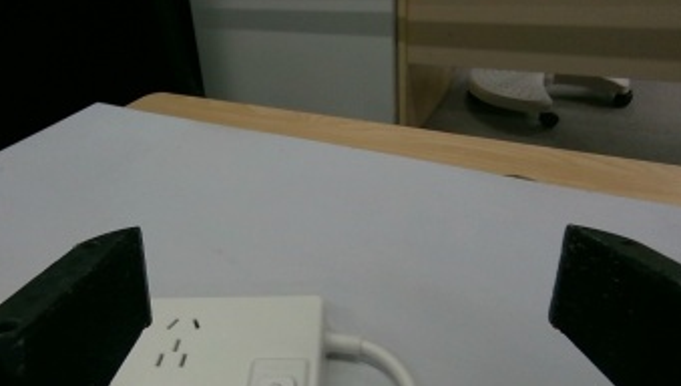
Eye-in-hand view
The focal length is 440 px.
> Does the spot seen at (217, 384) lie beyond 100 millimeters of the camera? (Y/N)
Y.
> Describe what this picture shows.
Two dark gripper jaws are seen over a pale grey tabletop with a white power strip and its cord at the bottom, and part of a wheeled chair base is visible in the background.
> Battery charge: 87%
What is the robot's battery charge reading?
The battery charge reads 87%.
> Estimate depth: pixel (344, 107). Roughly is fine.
Around 1591 millimeters.
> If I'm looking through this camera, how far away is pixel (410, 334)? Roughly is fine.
Around 248 millimeters.
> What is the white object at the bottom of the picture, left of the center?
A power strip.
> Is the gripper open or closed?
The gripper is open.
